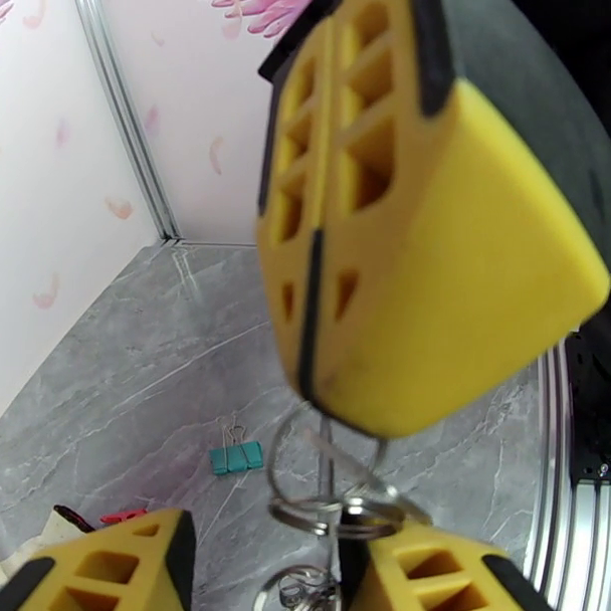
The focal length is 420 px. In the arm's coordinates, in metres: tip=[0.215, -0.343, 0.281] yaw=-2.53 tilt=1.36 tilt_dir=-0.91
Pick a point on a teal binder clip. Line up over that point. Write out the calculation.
Teal binder clip: pixel (236, 458)
Spot straight below the gripper: below the picture
Gap right in the picture: about -0.095 m
Gap up in the picture: about 0.183 m
Picture right, in the arm's axes = (cos(yaw), sin(yaw)) = (cos(-2.53), sin(-2.53)) = (-0.819, -0.574)
Picture up, in the arm's axes = (-sin(yaw), cos(yaw)) = (0.574, -0.819)
Move = gap right * picture right + gap up * picture up = -0.095 * (-0.819, -0.574) + 0.183 * (0.574, -0.819) = (0.183, -0.095) m
New position = tip + move = (0.215, -0.343) + (0.183, -0.095) = (0.398, -0.438) m
Length of the move = sqrt(0.183^2 + (-0.095)^2) = 0.206 m
Lined up to begin with (within 0.02 m)? 0.206 >= 0.02, so no
